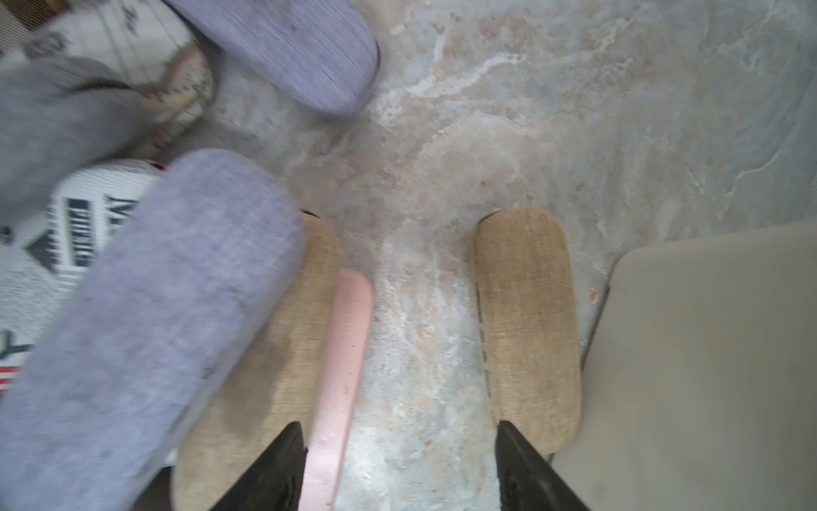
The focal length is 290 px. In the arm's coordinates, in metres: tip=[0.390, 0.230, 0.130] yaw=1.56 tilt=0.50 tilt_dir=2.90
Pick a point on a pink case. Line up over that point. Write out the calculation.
Pink case: pixel (341, 371)
Where the gripper would land: (377, 348)
Gap right in the image ≈ -0.024 m
Gap up in the image ≈ -0.006 m
Image right, in the arm's axes = (cos(yaw), sin(yaw)) = (cos(1.56), sin(1.56)) = (0.011, 1.000)
Image up, in the arm's axes = (-sin(yaw), cos(yaw)) = (-1.000, 0.011)
Move = gap right × image right + gap up × image up = -0.024 × (0.011, 1.000) + (-0.006) × (-1.000, 0.011) = (0.006, -0.024) m
New position = tip + move = (0.390, 0.230) + (0.006, -0.024) = (0.396, 0.206) m
Distance to move = √(0.006² + (-0.024)²) = 0.025 m
Lined up before the move (within 0.02 m)? 0.025 ≥ 0.02, so no
